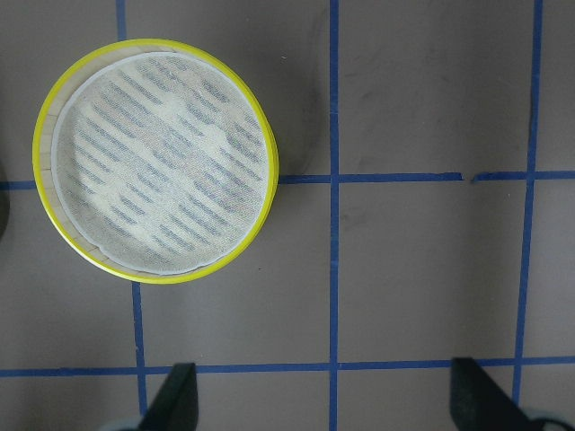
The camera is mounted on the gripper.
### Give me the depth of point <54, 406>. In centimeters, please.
About 53.1 cm.

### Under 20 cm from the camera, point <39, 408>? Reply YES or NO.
NO.

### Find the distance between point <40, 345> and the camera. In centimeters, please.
About 51.9 cm.

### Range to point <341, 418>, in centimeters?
About 53.9 cm.

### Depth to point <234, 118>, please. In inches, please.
About 15.7 in.

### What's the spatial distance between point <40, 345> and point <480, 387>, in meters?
About 0.556 m.

